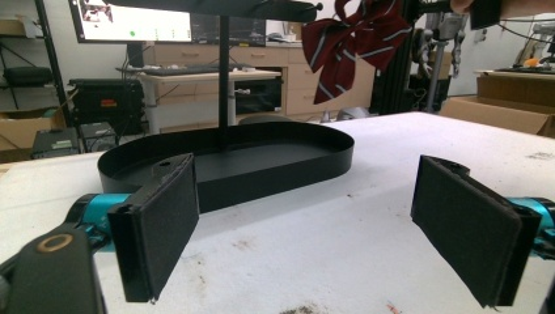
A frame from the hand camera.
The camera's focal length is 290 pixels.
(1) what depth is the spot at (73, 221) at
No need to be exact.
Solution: The camera sees the spot at (73, 221) at a depth of 71 millimeters.
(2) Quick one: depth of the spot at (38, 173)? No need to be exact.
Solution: Measured from the camera, the spot at (38, 173) is 336 millimeters away.
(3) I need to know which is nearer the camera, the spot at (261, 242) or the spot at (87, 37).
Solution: Of the spot at (261, 242) and the spot at (87, 37), the camera is closer to the spot at (261, 242).
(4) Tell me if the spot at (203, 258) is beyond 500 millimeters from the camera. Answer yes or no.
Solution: No
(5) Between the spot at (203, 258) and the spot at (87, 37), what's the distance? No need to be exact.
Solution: The Euclidean distance from the spot at (203, 258) to the spot at (87, 37) measures 1618 millimeters.
